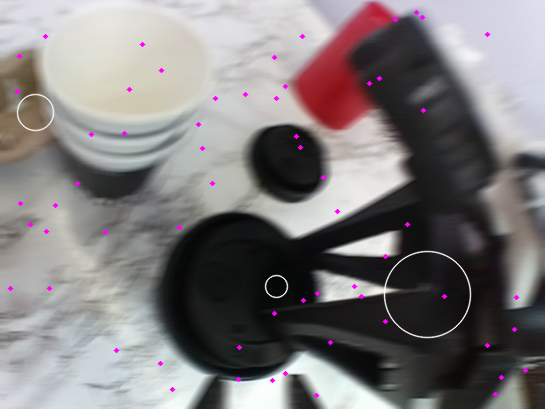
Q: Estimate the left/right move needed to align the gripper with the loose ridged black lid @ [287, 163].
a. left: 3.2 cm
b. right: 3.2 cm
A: b. right: 3.2 cm
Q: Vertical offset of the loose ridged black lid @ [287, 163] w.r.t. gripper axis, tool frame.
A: up: 1.4 cm
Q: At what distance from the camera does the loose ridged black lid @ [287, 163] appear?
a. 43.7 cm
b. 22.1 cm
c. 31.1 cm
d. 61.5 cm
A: c. 31.1 cm
